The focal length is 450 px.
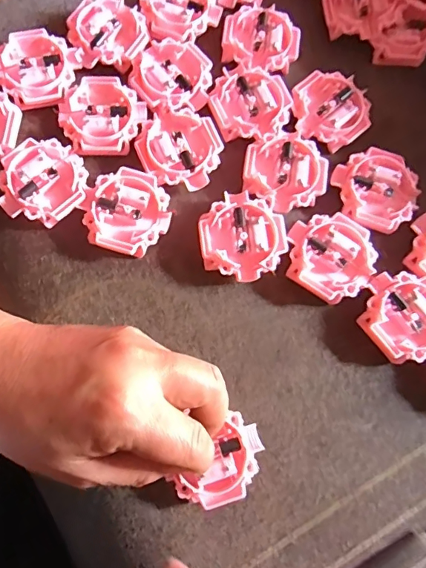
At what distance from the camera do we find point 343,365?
0.29 m

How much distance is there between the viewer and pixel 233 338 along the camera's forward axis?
278mm

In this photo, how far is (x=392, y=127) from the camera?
1.137 feet

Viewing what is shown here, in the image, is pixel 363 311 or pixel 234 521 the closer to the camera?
pixel 234 521

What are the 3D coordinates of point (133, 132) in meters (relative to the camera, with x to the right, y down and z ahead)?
(-0.053, -0.097, 0.283)

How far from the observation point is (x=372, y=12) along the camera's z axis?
32.9 cm

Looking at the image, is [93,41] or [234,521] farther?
[93,41]

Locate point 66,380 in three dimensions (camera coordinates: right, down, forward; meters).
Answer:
(-0.065, 0.042, 0.188)

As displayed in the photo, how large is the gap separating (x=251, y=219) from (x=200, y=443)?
0.455ft

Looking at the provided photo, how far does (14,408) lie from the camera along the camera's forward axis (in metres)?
0.19

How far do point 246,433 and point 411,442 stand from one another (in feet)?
0.34

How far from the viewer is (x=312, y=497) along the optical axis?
26.7 cm

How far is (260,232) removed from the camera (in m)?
0.28

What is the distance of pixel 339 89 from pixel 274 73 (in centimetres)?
4.5

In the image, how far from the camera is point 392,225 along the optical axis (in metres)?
0.30

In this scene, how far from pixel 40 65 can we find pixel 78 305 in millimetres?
160

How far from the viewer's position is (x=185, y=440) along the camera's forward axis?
20.0 centimetres

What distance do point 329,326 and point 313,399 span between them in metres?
0.05

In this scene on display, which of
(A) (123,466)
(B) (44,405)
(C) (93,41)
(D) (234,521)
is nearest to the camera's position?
(B) (44,405)

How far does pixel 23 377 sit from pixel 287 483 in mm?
163

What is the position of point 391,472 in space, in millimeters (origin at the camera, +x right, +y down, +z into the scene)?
(101, 110, 279)

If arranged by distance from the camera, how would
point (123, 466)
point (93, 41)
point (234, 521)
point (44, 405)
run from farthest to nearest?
point (93, 41) → point (234, 521) → point (123, 466) → point (44, 405)
